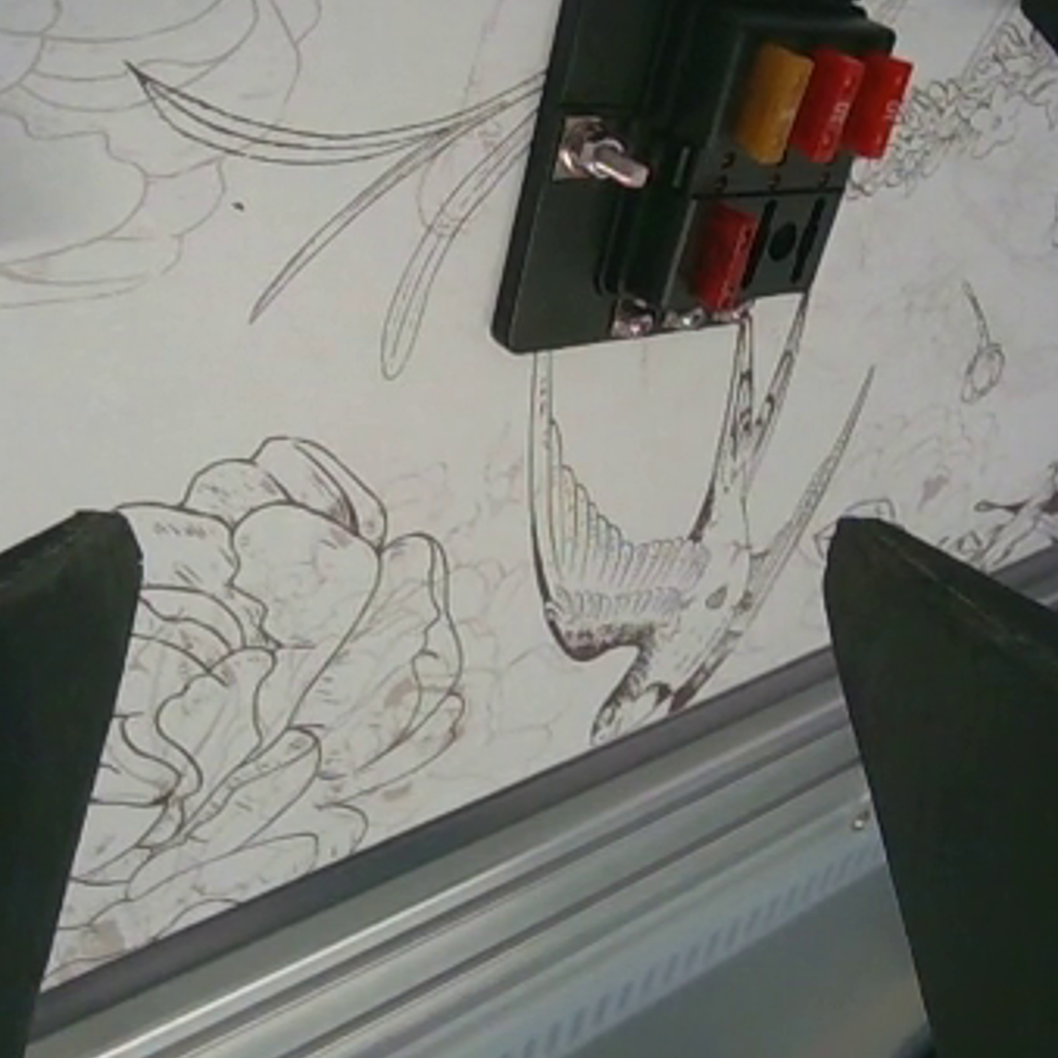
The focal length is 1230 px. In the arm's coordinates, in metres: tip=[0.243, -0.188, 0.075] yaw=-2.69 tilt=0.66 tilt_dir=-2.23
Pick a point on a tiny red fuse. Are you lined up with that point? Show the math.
Tiny red fuse: at (884, 76)
Going straight down, the gripper lands at: (197, 299)
Error right in the image ≈ 0.127 m
Error up in the image ≈ 0.019 m
Image right, in the arm's axes = (cos(yaw), sin(yaw)) = (cos(-2.69), sin(-2.69)) = (-0.900, -0.436)
Image up, in the arm's axes = (-sin(yaw), cos(yaw)) = (0.436, -0.900)
Move = error right × image right + error up × image up = 0.127 × (-0.900, -0.436) + 0.019 × (0.436, -0.900) = (-0.106, -0.072) m
Goal = tip + move = (0.243, -0.188) + (-0.106, -0.072) = (0.137, -0.260) m
Length of the move = √((-0.106)² + (-0.072)²) = 0.128 m
Lined up (within 0.02 m)? 0.128 ≥ 0.02, so no
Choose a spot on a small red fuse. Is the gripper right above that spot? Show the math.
Small red fuse: at (725, 232)
Going straight down, the gripper lands at: (197, 299)
Error right in the image ≈ 0.092 m
Error up in the image ≈ -0.005 m (measured parallel to the ground, though from here the point appears above the landing spot)
Image right, in the arm's axes = (cos(yaw), sin(yaw)) = (cos(-2.69), sin(-2.69)) = (-0.900, -0.436)
Image up, in the arm's axes = (-sin(yaw), cos(yaw)) = (0.436, -0.900)
Move = error right × image right + error up × image up = 0.092 × (-0.900, -0.436) + (-0.005) × (0.436, -0.900) = (-0.085, -0.036) m
Goal = tip + move = (0.243, -0.188) + (-0.085, -0.036) = (0.158, -0.224) m
Length of the move = √((-0.085)² + (-0.036)²) = 0.092 m
Lined up (within 0.02 m)? 0.092 ≥ 0.02, so no
